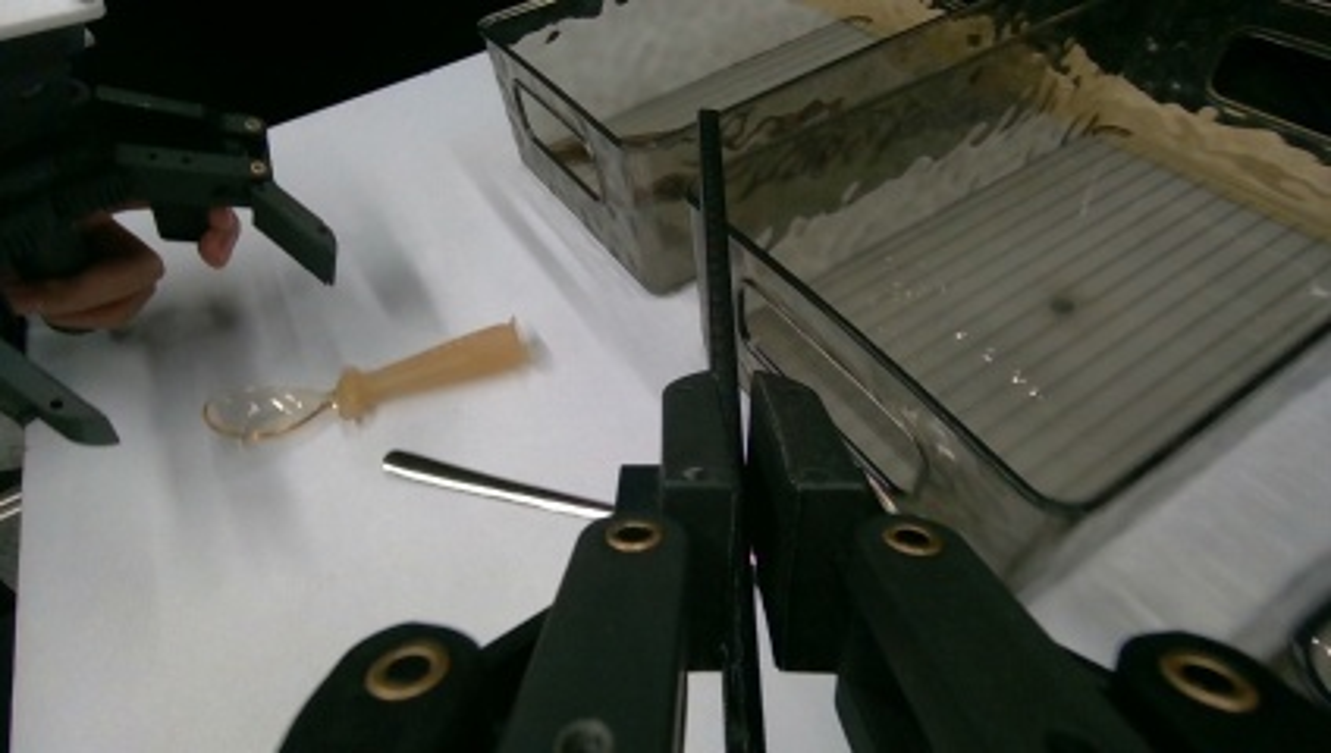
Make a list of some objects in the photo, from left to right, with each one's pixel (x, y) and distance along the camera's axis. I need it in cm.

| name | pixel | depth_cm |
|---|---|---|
| beige handled clear spoon | [252, 412] | 28.7 |
| silver metal utensil | [409, 465] | 26.0 |
| clear gray plastic bin | [604, 101] | 39.7 |
| clear gray plastic bin | [1031, 271] | 29.0 |

